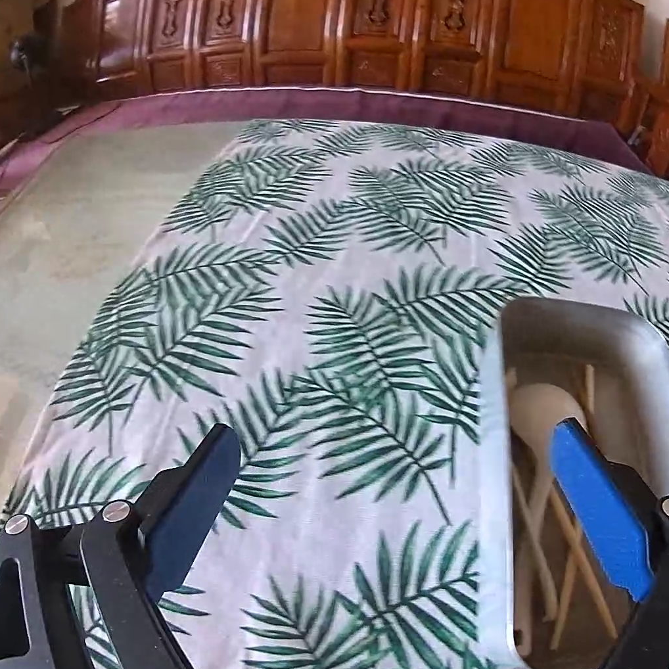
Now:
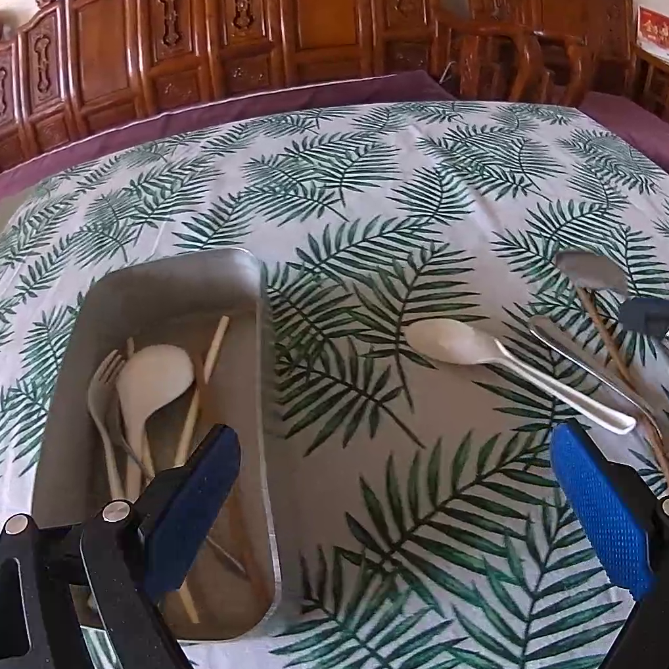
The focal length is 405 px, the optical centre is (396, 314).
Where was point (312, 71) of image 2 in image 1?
[509, 93]
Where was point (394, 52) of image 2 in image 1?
[588, 98]
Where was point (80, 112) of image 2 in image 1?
[260, 59]
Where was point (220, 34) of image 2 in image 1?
[429, 28]
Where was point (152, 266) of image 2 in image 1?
[560, 303]
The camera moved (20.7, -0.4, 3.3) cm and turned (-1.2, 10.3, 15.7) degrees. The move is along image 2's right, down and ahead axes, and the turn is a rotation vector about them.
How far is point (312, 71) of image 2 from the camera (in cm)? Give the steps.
Match in image 1: (509, 93)
Lens distortion: too large to triangulate
Depth ≈ 101.0 cm
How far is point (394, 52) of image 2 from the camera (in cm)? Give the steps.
Match in image 1: (588, 98)
Lens distortion: too large to triangulate
Depth ≈ 103.3 cm
